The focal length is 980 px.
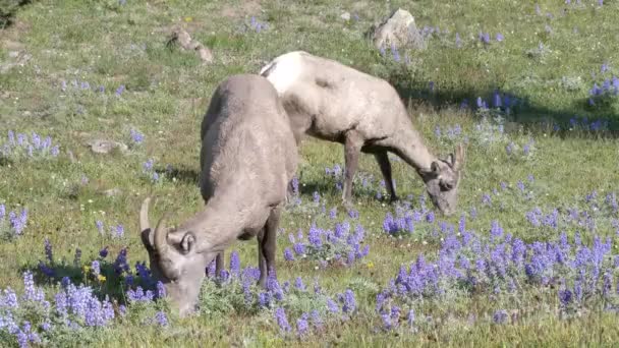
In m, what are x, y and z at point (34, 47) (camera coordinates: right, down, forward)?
(-6.12, -2.82, 21.83)

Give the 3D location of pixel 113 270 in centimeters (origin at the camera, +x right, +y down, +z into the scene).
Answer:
(-197, 97, 988)

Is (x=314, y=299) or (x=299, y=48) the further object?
(x=299, y=48)

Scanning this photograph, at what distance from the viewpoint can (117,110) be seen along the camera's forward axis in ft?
60.2

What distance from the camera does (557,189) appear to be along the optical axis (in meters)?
15.9

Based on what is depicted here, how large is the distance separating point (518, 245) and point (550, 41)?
14.8 m

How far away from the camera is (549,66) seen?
72.3 feet

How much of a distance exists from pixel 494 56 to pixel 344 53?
3428 millimetres

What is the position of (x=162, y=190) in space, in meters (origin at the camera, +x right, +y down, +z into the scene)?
(-2.14, 0.24, 14.28)

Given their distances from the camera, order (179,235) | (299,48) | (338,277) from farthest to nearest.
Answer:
(299,48) > (338,277) > (179,235)

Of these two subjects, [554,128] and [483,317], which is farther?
[554,128]

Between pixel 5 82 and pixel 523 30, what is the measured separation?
12.4m

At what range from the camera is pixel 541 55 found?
22.5m

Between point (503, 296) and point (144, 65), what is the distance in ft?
46.1

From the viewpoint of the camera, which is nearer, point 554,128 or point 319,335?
point 319,335

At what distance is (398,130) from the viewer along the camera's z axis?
15.4 m

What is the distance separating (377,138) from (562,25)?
11.3 meters

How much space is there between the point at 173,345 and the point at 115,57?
1522cm

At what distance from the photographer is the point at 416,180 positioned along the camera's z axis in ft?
54.9

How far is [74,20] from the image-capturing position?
929 inches

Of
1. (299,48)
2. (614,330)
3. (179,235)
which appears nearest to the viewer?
(614,330)

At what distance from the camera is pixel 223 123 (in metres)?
9.95

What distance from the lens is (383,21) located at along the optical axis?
23.8m
